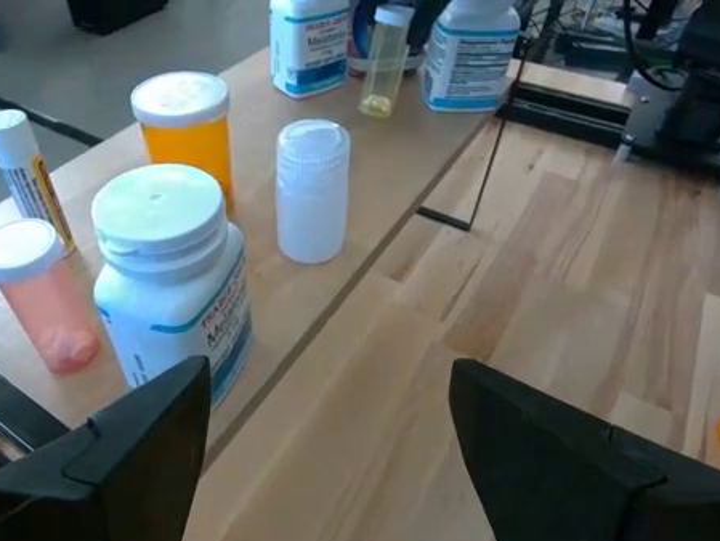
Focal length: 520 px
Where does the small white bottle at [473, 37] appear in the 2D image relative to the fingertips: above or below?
Above.
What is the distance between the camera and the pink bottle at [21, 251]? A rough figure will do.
17cm.
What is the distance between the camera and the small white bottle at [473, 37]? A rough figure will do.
33cm.
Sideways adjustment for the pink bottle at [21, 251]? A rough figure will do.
Left: 10cm.
